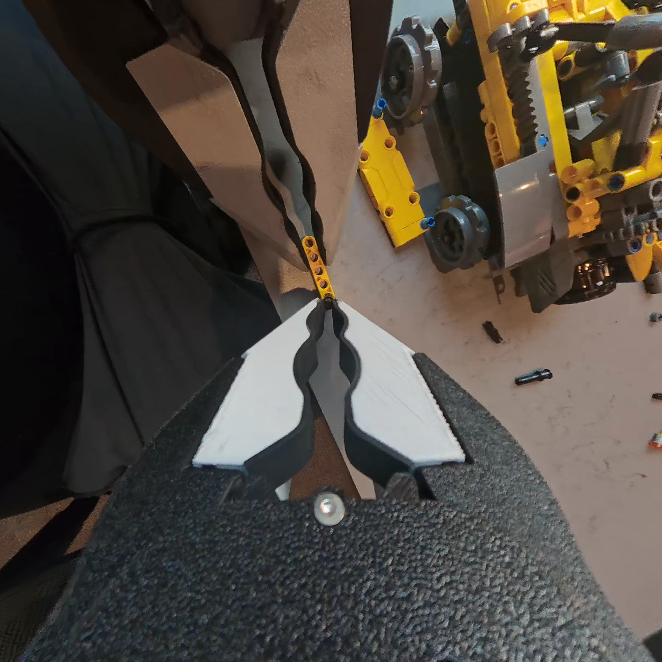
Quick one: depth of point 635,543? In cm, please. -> 24.6 cm
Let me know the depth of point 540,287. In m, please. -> 0.154 m
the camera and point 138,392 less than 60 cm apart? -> Yes
